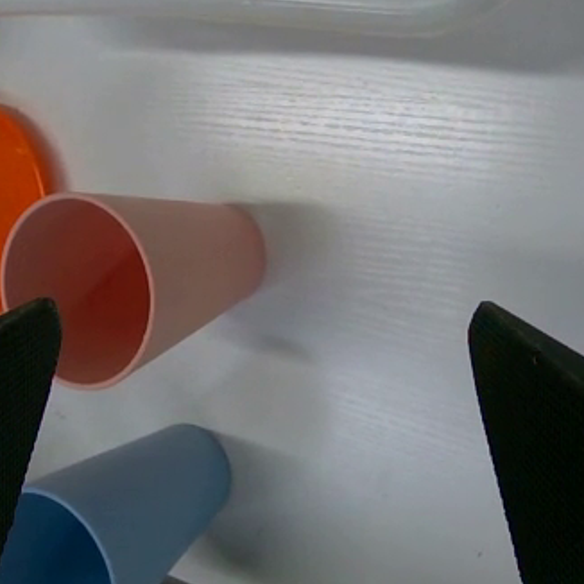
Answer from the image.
**Question:** To centre the blue cup by trimming the frame, which side should I trim, right or left?
**Answer:** right

**Question:** Which side of the blue cup is its far side from the gripper, left or right, as the camera sees it?
**Answer:** left

